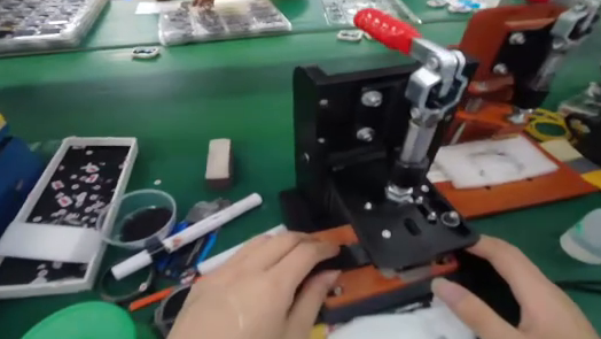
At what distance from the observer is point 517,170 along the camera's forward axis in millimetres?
406

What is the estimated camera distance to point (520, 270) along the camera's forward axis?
0.290 metres

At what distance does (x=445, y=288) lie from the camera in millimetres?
288

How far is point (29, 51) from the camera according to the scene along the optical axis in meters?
0.647

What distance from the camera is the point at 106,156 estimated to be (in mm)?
449

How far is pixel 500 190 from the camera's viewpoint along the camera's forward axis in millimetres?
398

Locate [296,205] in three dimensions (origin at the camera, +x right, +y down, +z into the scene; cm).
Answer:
(-0.4, 4.4, 38.0)

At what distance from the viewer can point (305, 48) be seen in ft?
2.193

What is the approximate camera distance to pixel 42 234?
328mm

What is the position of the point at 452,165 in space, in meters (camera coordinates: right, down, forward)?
(0.167, -0.008, 0.407)

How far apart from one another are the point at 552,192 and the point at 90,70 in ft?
2.461

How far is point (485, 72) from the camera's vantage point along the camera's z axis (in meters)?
0.308

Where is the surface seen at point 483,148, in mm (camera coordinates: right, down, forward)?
(214, -33, 426)
